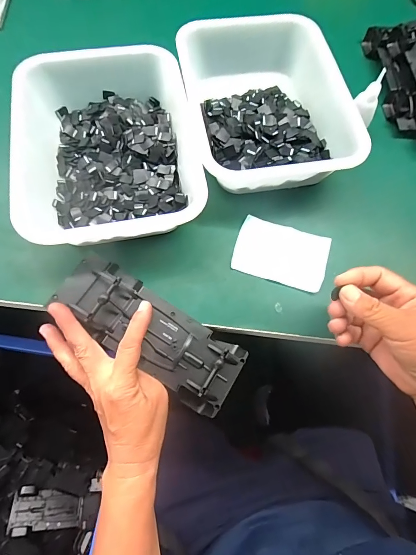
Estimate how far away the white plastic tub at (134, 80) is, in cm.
36.4
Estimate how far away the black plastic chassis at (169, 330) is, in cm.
31.6
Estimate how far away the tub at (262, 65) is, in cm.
39.4
